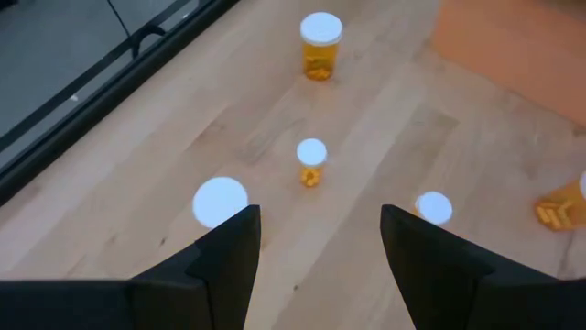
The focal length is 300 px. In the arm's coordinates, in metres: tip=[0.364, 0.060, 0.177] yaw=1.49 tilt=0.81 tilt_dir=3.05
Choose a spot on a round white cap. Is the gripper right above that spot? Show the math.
Round white cap: at (432, 204)
Spot straight below the gripper: (306, 277)
Offset right in the picture ≈ 0.101 m
Offset up in the picture ≈ 0.047 m
Picture right, in the arm's axes = (cos(yaw), sin(yaw)) = (cos(1.49), sin(1.49)) = (0.081, 0.997)
Picture up, in the arm's axes = (-sin(yaw), cos(yaw)) = (-0.997, 0.081)
Move = offset right * picture right + offset up * picture up = 0.101 * (0.081, 0.997) + 0.047 * (-0.997, 0.081) = (-0.039, 0.105) m
New position = tip + move = (0.364, 0.060) + (-0.039, 0.105) = (0.325, 0.165) m
Length of the move = sqrt((-0.039)^2 + 0.105^2) = 0.112 m
Lined up (within 0.02 m)? 0.112 >= 0.02, so no
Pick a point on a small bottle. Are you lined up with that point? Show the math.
Small bottle: at (322, 27)
Spot straight below the gripper: (306, 277)
Offset right in the picture ≈ 0.020 m
Offset up in the picture ≈ 0.241 m
Picture right, in the arm's axes = (cos(yaw), sin(yaw)) = (cos(1.49), sin(1.49)) = (0.081, 0.997)
Picture up, in the arm's axes = (-sin(yaw), cos(yaw)) = (-0.997, 0.081)
Move = offset right * picture right + offset up * picture up = 0.020 * (0.081, 0.997) + 0.241 * (-0.997, 0.081) = (-0.239, 0.039) m
New position = tip + move = (0.364, 0.060) + (-0.239, 0.039) = (0.125, 0.099) m
Length of the move = sqrt((-0.239)^2 + 0.039^2) = 0.242 m
Lined up (within 0.02 m)? 0.242 >= 0.02, so no
